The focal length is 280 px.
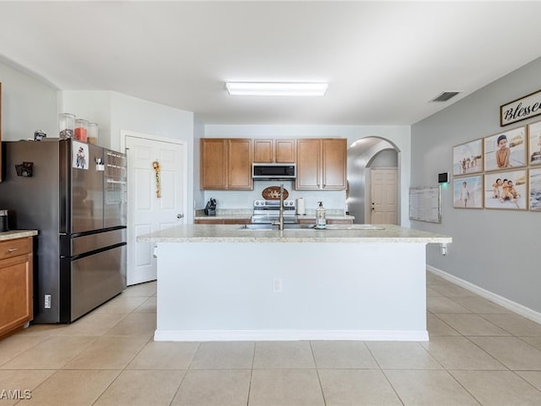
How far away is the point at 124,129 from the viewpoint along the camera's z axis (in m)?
3.63

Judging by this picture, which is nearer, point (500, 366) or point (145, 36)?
point (500, 366)

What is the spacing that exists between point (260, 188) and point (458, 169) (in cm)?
301

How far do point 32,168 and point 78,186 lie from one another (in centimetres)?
40

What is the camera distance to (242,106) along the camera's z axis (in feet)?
13.0

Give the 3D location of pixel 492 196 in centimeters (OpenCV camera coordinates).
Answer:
(252, -8, 317)

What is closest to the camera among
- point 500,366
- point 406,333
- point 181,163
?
point 500,366

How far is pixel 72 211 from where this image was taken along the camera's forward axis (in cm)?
259

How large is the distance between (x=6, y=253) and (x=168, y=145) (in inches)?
90.3

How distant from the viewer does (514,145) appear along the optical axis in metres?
2.87

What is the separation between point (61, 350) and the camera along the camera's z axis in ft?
7.09

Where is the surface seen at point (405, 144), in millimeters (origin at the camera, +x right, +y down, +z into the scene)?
(2465, -1078, 5082)

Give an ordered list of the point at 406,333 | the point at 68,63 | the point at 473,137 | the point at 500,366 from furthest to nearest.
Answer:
the point at 473,137 → the point at 68,63 → the point at 406,333 → the point at 500,366

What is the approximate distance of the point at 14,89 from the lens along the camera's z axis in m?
2.90

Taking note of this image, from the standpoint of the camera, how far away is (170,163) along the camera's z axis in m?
4.07

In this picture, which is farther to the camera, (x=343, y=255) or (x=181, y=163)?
(x=181, y=163)

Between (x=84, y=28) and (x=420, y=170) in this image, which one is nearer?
(x=84, y=28)

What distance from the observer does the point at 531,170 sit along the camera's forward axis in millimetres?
2674

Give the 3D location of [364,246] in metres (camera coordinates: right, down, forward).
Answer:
(0.78, 0.36, 2.29)

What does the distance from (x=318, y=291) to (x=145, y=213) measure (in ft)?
8.69

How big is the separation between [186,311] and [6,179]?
2071 millimetres

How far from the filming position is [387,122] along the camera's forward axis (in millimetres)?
4851

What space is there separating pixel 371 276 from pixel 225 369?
1.32 metres
